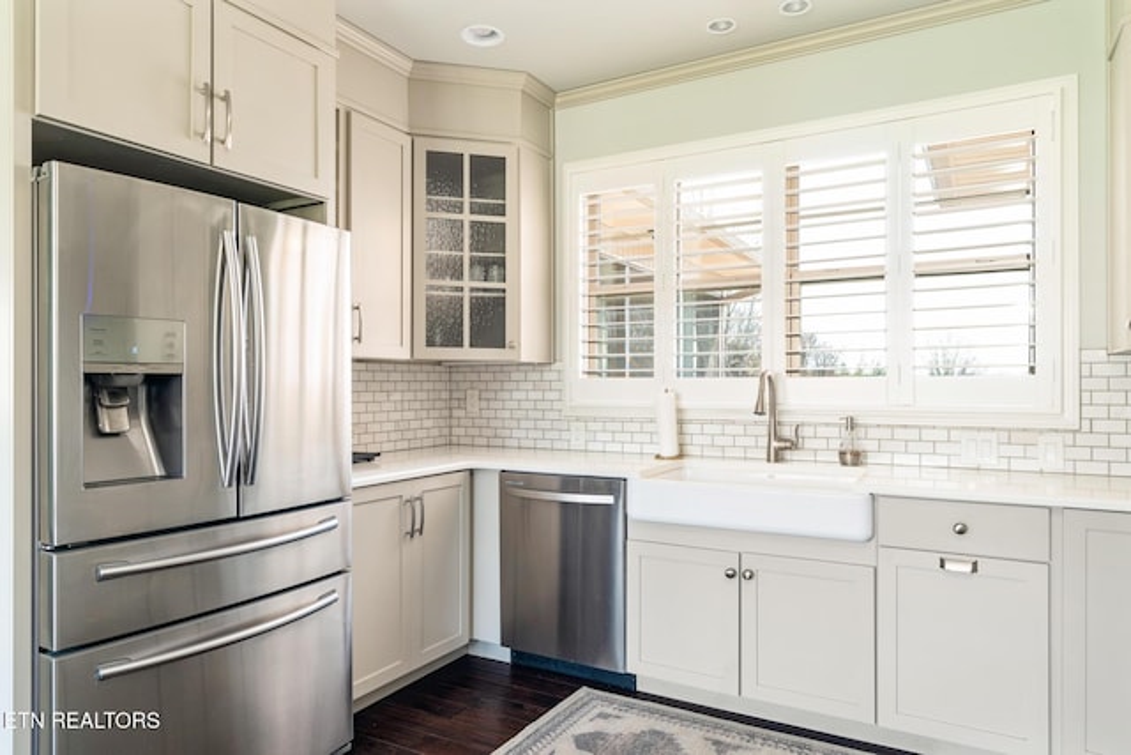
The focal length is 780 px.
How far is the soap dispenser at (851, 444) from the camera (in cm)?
313.3
